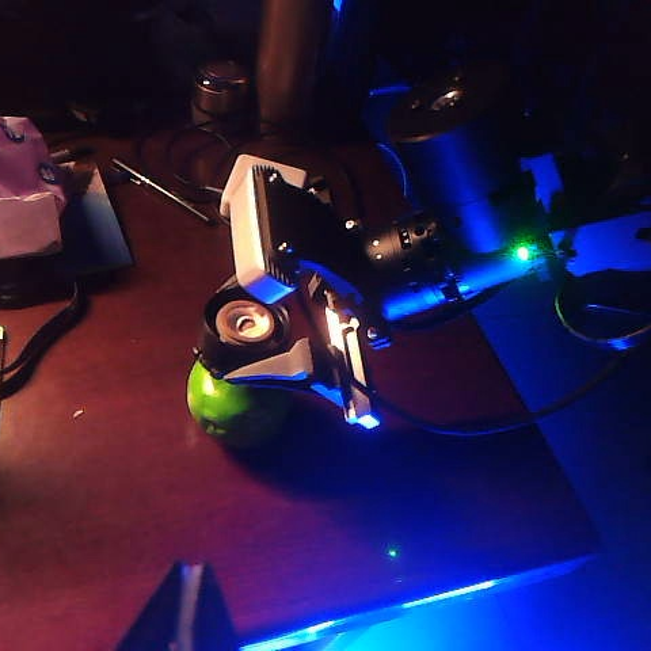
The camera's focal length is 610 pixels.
Operator: From this vantage point, how far off is the green apple @ (228, 404)?
Robot: Around 440 mm.
Operator: How far must you still advance to be level with the cap @ (242, 324)?
Robot: Around 303 mm.
